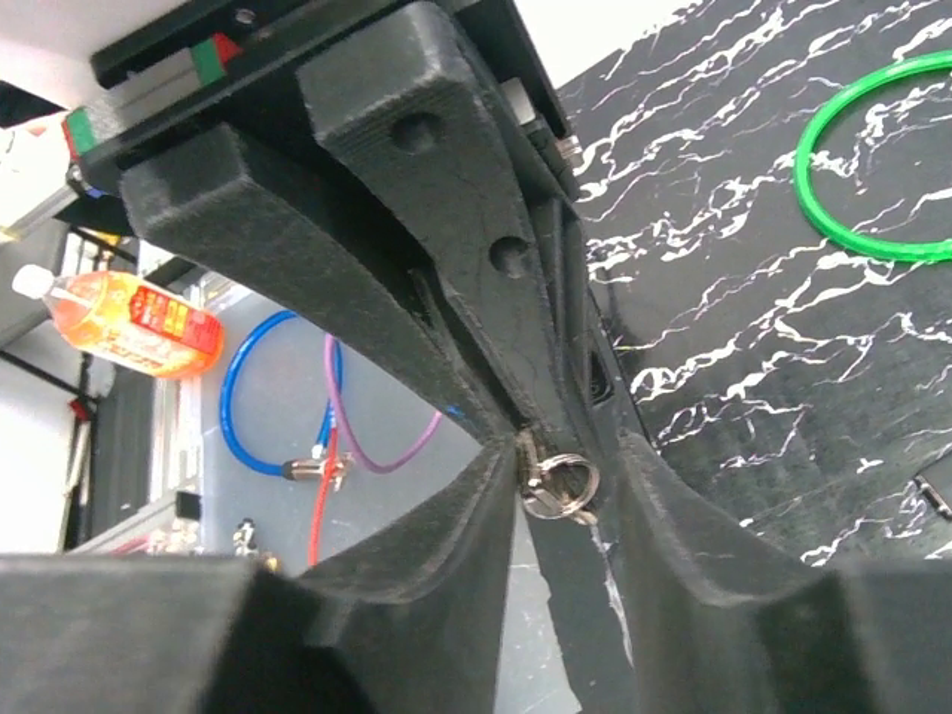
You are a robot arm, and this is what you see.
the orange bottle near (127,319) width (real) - 10.0 cm
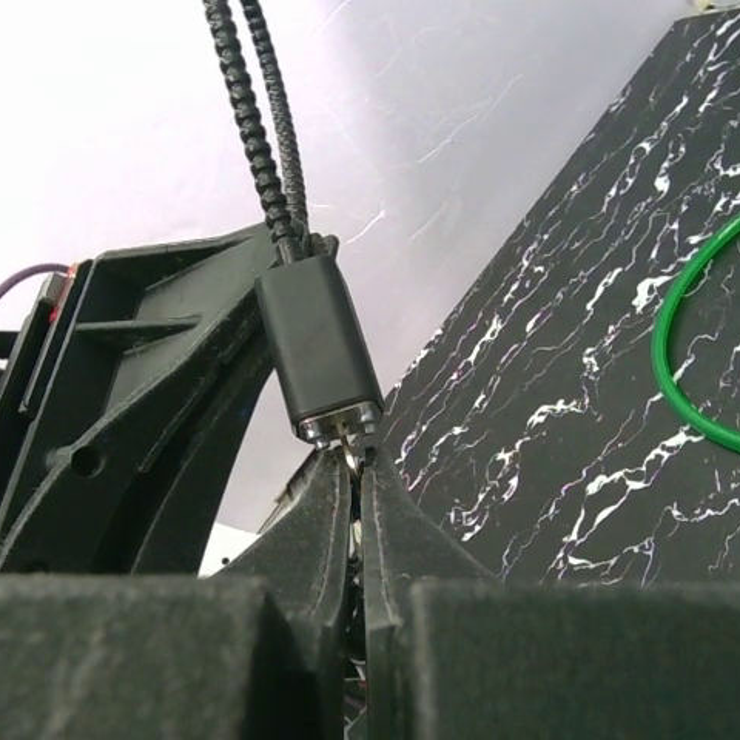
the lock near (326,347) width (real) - 1.9 cm
